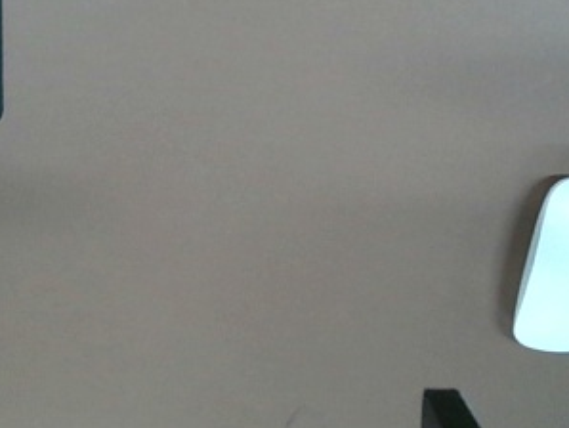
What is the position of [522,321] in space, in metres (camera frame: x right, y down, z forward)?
(0.142, 0.064, 0.458)

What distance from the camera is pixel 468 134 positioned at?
438 mm

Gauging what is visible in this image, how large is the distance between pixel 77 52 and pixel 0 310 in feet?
0.558

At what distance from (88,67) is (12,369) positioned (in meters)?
0.202

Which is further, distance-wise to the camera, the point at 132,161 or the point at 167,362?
the point at 167,362

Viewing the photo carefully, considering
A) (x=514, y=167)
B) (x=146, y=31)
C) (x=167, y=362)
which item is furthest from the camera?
(x=167, y=362)

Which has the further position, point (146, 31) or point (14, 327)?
point (14, 327)

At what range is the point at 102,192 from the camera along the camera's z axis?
0.438m

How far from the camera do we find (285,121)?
0.430 m

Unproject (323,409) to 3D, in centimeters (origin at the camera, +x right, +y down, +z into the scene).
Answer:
(2.5, 12.6, 49.3)

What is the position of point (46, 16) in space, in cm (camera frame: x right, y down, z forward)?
(-13.4, -11.1, 40.3)

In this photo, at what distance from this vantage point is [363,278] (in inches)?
18.28

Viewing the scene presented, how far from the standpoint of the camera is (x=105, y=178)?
43.6 cm

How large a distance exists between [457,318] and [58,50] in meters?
0.292

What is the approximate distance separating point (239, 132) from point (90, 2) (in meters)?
0.112

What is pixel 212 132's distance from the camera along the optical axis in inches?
16.93

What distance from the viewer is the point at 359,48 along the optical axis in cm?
41.8

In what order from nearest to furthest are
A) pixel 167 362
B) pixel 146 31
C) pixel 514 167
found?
pixel 146 31, pixel 514 167, pixel 167 362

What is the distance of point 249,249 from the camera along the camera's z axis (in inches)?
17.90

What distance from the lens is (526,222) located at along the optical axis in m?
0.458

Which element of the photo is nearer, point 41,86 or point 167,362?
point 41,86

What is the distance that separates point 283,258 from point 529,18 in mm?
201

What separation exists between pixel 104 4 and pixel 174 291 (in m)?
0.178
